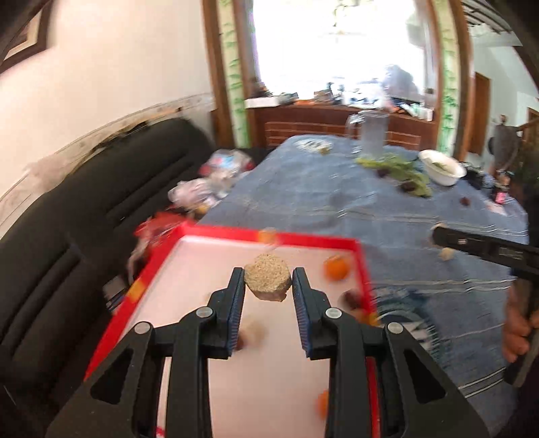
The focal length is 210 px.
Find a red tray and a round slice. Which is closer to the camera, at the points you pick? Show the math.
Red tray: at (236, 232), depth ~ 28.5 cm
Round slice: at (268, 278), depth ~ 11.4 cm
Depths: 11.4 < 28.5
Answer: round slice
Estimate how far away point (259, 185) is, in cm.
43.7
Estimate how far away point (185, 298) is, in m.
0.22
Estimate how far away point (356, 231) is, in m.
0.31
